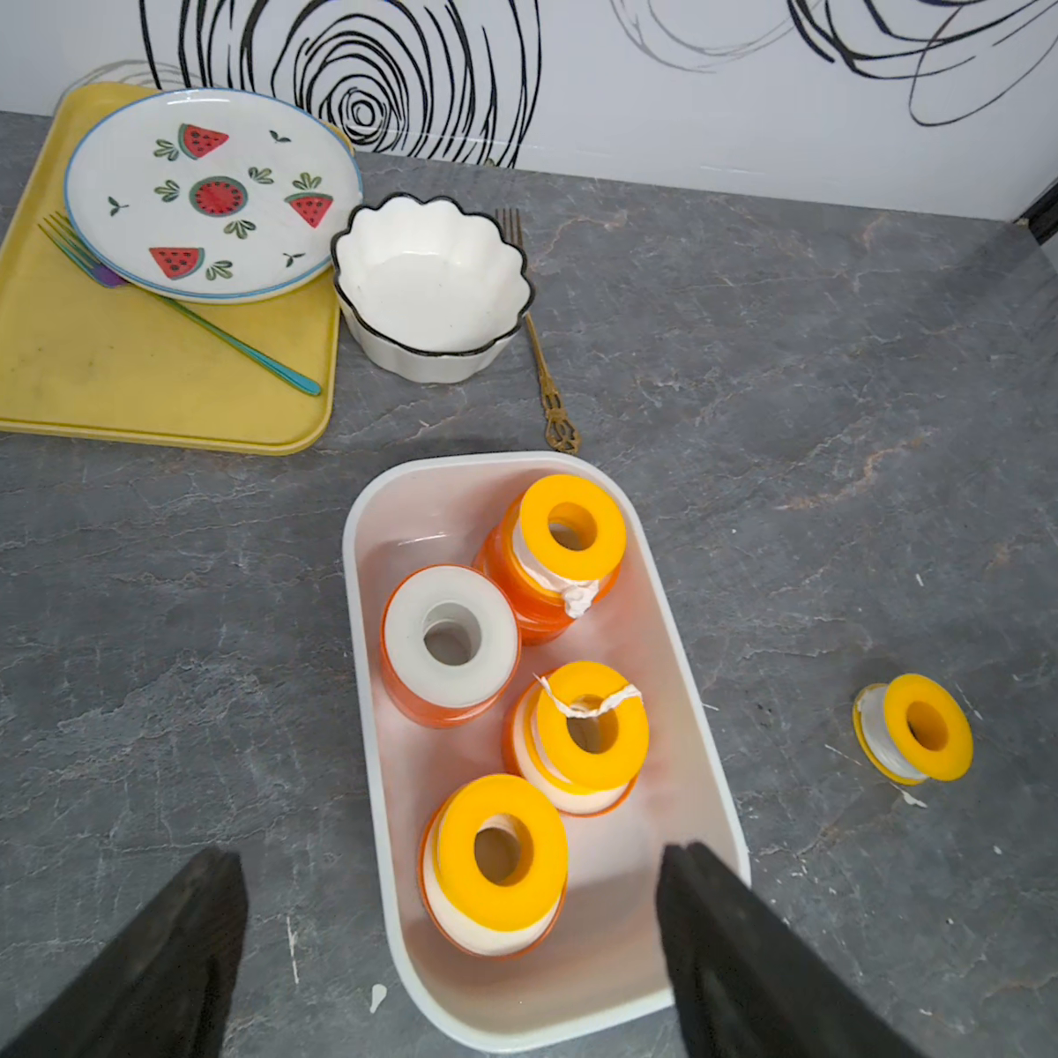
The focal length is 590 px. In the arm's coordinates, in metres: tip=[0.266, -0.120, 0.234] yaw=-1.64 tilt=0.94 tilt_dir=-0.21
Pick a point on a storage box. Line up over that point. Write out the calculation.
Storage box: pixel (525, 1017)
Spot straight below the gripper: (362, 853)
Error right in the image: about 0.066 m
Error up in the image: about -0.056 m
Image right, in the arm's axes = (cos(yaw), sin(yaw)) = (cos(-1.64), sin(-1.64)) = (-0.069, -0.998)
Image up, in the arm's axes = (-sin(yaw), cos(yaw)) = (0.998, -0.069)
Move = error right * image right + error up * image up = 0.066 * (-0.069, -0.998) + (-0.056) * (0.998, -0.069) = (-0.060, -0.062) m
Target = tip + move = (0.266, -0.120) + (-0.060, -0.062) = (0.206, -0.182) m
Distance to move = sqrt((-0.060)^2 + (-0.062)^2) = 0.086 m
Lined up before the move (within 0.02 m)? 0.086 >= 0.02, so no
